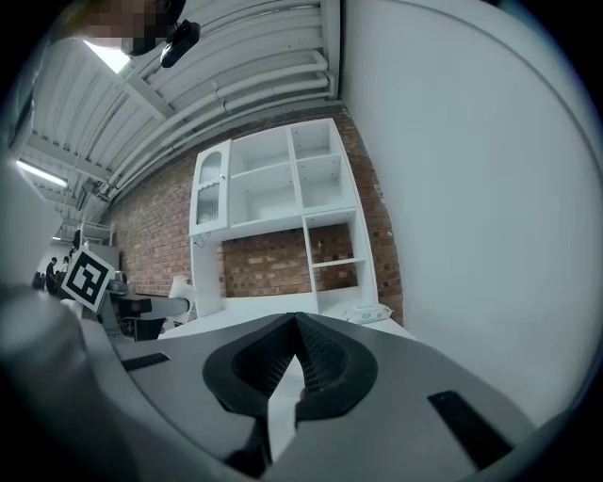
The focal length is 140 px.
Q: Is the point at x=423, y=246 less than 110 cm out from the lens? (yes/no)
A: yes
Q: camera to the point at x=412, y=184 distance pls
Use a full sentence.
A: Seen from the camera, the point at x=412, y=184 lies at a depth of 60.4 cm.
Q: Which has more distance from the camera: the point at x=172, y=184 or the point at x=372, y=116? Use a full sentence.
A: Between the point at x=372, y=116 and the point at x=172, y=184, the greater distance from the camera belongs to the point at x=172, y=184.
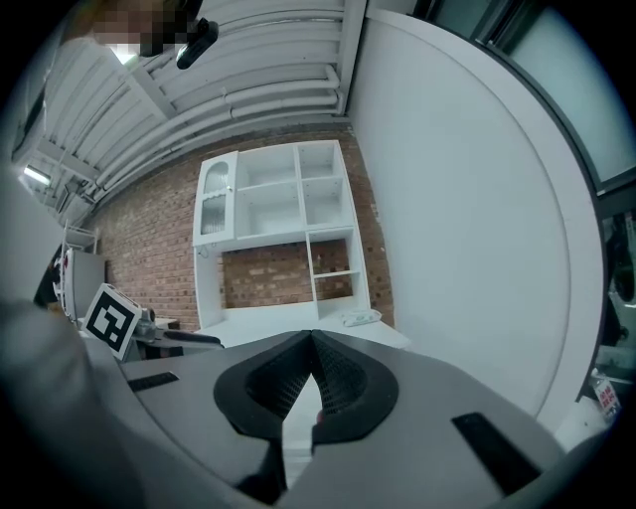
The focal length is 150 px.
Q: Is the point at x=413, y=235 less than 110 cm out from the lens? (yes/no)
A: yes
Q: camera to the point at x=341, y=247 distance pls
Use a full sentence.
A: Seen from the camera, the point at x=341, y=247 lies at a depth of 109.3 cm.
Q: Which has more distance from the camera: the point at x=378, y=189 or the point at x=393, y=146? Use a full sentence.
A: Between the point at x=393, y=146 and the point at x=378, y=189, the greater distance from the camera belongs to the point at x=378, y=189.
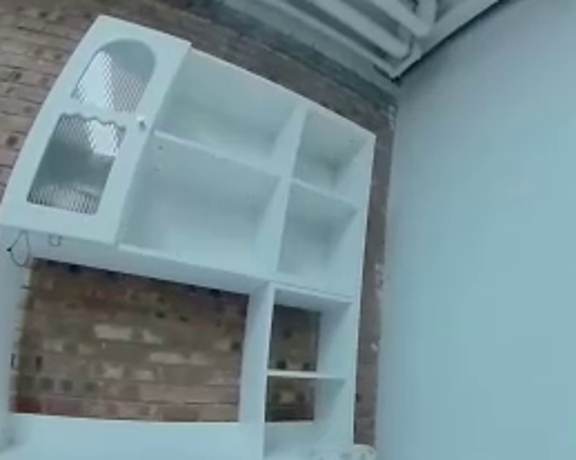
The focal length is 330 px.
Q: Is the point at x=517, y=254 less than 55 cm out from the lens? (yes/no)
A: no
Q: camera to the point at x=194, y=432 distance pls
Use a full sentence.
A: Seen from the camera, the point at x=194, y=432 lies at a depth of 92.8 cm.
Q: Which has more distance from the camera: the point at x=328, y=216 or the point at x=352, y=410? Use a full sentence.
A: Between the point at x=352, y=410 and the point at x=328, y=216, the greater distance from the camera belongs to the point at x=328, y=216.
